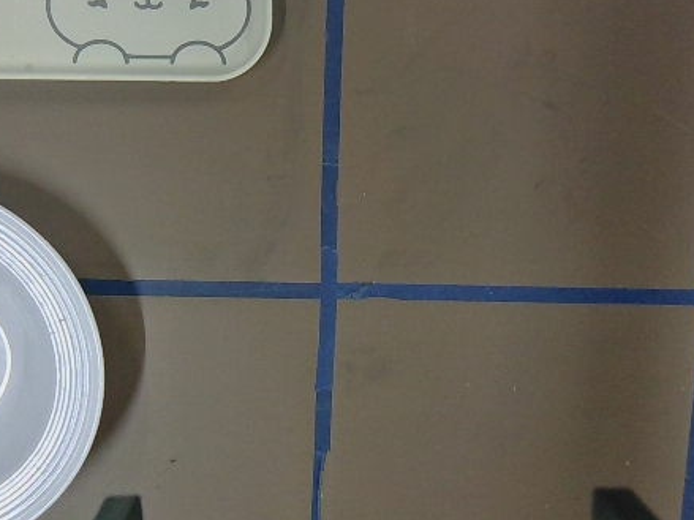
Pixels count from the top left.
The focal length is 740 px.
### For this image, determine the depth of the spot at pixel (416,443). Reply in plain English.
Maybe 18.5 in.

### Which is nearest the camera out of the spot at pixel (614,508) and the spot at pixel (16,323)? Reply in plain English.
The spot at pixel (614,508) is in front.

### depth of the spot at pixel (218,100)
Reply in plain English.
Estimated at 16.8 in.

